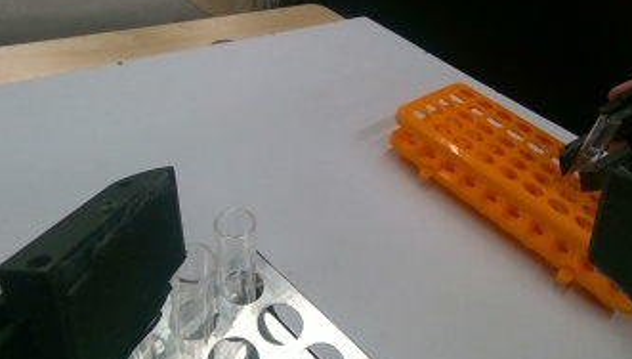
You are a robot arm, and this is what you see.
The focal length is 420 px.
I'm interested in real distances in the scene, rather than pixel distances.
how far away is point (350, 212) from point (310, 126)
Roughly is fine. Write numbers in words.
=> One hundred fourteen millimetres
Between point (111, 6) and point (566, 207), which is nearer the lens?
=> Point (566, 207)
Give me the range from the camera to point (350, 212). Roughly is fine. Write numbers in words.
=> Three hundred thirty millimetres
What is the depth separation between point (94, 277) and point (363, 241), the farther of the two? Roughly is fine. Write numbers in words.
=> Two hundred forty-six millimetres
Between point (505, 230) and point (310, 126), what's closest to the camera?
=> Point (505, 230)
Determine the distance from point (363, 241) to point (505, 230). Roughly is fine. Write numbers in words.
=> One hundred twenty-two millimetres
